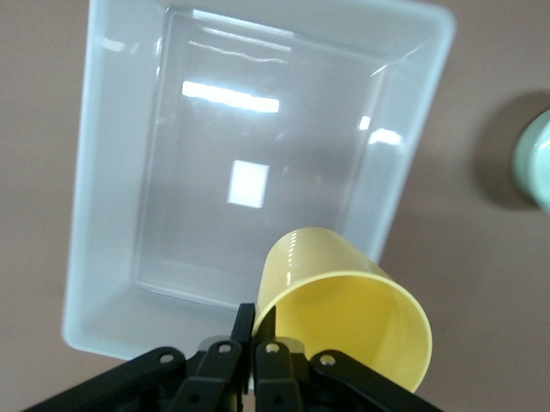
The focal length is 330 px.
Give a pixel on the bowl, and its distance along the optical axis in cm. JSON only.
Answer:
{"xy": [537, 163], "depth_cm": 29.5}

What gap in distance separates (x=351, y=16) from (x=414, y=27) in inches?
1.86

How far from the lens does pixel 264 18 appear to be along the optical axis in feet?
0.970

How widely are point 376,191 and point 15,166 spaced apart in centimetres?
37.4

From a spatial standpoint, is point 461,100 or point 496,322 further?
point 496,322

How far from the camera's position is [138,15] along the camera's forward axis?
0.901 feet

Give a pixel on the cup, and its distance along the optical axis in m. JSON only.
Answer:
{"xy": [344, 318], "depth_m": 0.208}

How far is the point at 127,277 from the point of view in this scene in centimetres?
37.2

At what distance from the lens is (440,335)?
381 mm

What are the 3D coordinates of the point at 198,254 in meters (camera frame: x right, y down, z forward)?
(-0.087, 0.050, 0.370)

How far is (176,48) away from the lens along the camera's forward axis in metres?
0.320

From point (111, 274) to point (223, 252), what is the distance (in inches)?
4.55

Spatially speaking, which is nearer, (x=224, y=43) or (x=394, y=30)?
(x=394, y=30)

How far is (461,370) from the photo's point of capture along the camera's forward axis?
390 mm

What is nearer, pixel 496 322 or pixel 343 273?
pixel 343 273

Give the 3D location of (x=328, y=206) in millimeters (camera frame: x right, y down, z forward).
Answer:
(54, -3, 351)

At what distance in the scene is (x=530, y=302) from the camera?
1.200ft

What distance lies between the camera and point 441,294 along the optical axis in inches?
14.52

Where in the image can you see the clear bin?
(103, 215)

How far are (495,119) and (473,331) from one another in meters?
0.235
